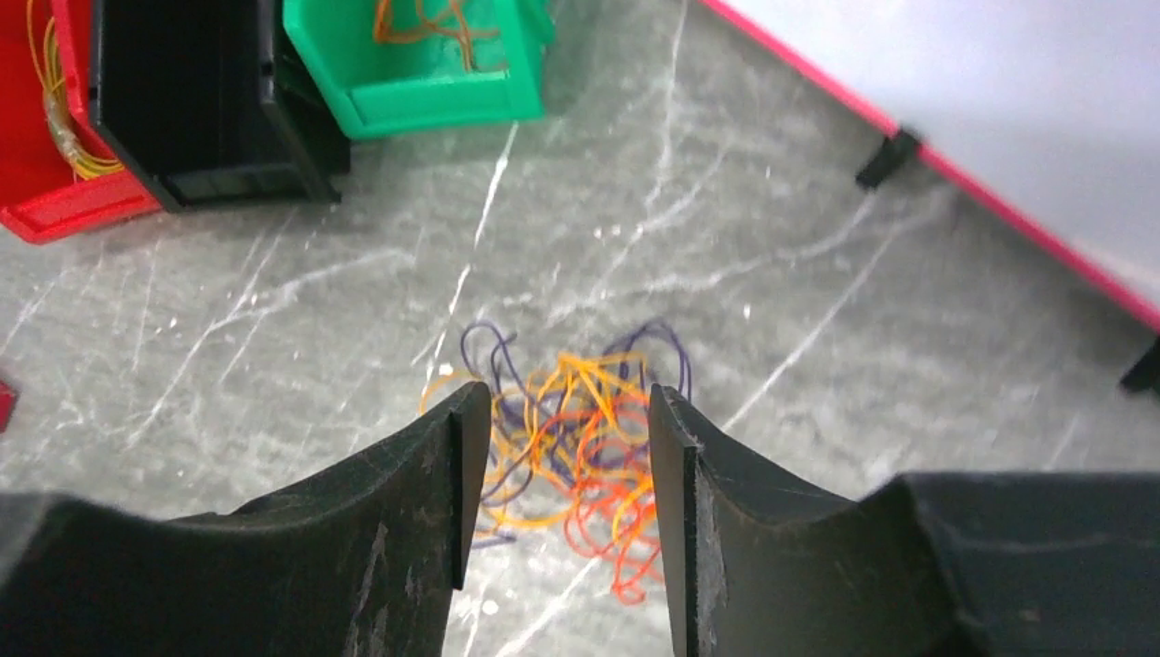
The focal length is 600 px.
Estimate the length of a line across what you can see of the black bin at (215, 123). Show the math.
Real size ≈ 12.7 cm
Edges: (90, 106), (324, 106)
Size in the image = 324 - 90 = 234 px
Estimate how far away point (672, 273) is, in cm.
32.8
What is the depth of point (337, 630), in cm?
6.3
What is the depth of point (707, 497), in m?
0.077
